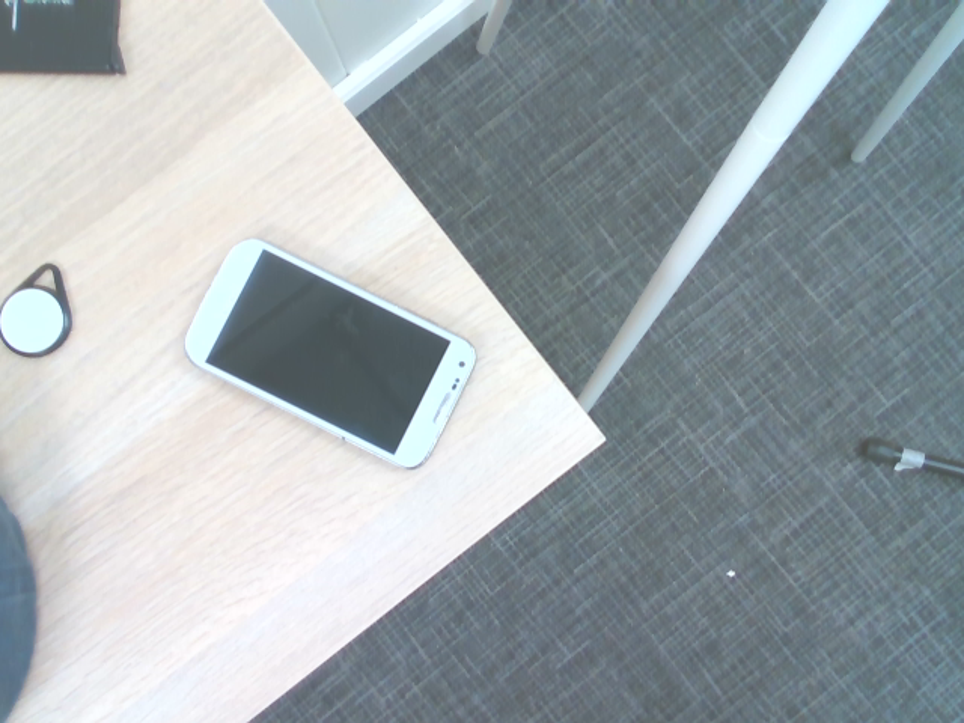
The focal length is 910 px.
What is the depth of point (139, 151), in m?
0.42
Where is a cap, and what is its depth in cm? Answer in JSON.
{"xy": [9, 604], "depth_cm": 39.1}
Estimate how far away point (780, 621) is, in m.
1.09
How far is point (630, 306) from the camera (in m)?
1.12
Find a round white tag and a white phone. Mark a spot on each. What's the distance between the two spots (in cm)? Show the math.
Round white tag: pixel (30, 315), depth ≈ 41.4 cm
White phone: pixel (333, 351), depth ≈ 40.6 cm
Difference in the image plane ≈ 13.7 cm
Depth difference = 41.4 - 40.6 = 0.8 cm
Distance = √(difference in the image plane² + depth difference²) = √(13.7² + 0.8²) = 13.7 cm
